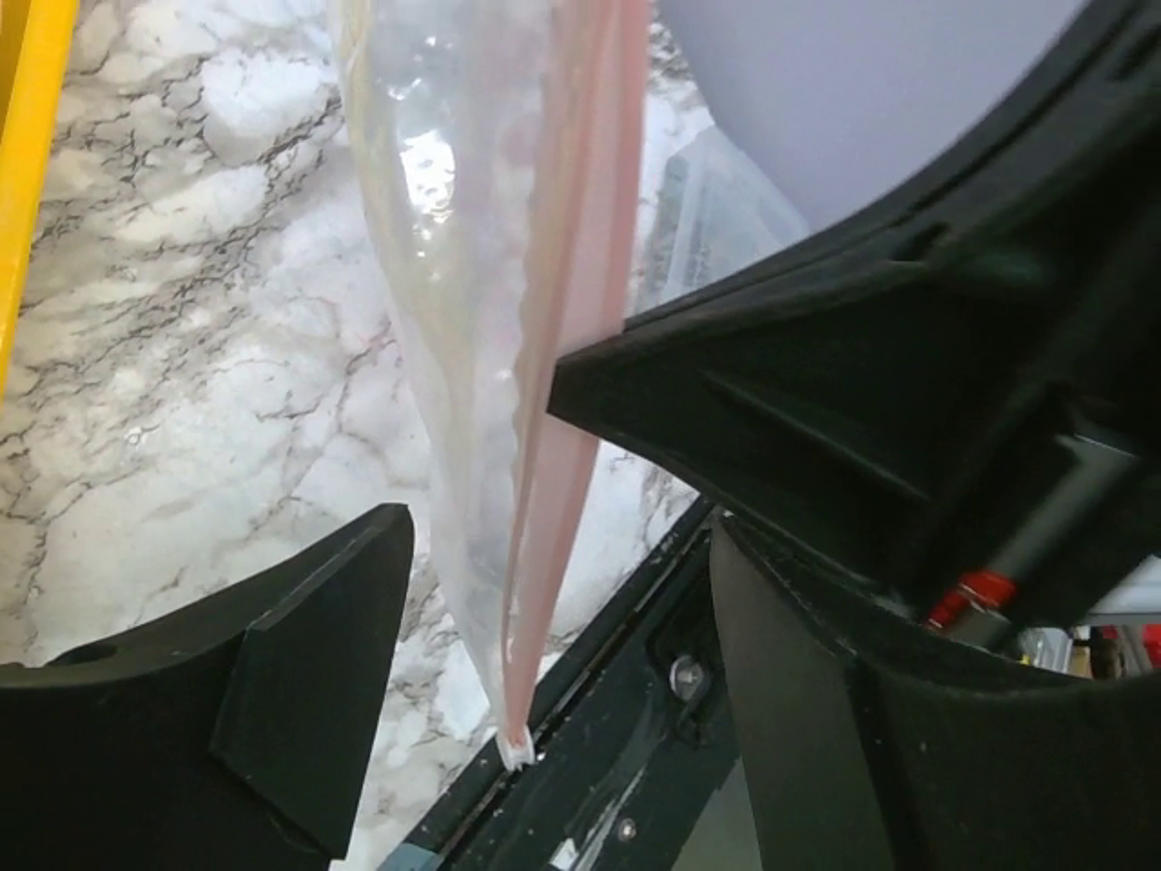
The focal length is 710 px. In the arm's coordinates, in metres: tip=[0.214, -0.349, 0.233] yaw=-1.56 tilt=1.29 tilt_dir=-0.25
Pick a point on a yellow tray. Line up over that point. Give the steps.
Yellow tray: pixel (29, 137)
Spot straight below the gripper: (241, 604)
Gap right in the picture ≈ -0.105 m
Gap up in the picture ≈ 0.138 m
Picture right, in the arm's axes = (cos(yaw), sin(yaw)) = (cos(-1.56), sin(-1.56)) = (0.011, -1.000)
Picture up, in the arm's axes = (-sin(yaw), cos(yaw)) = (1.000, 0.011)
Move = gap right × picture right + gap up × picture up = -0.105 × (0.011, -1.000) + 0.138 × (1.000, 0.011) = (0.137, 0.107) m
New position = tip + move = (0.214, -0.349) + (0.137, 0.107) = (0.351, -0.242) m
Distance to move = √(0.137² + 0.107²) = 0.174 m
Lined up before the move (within 0.02 m)? 0.174 ≥ 0.02, so no
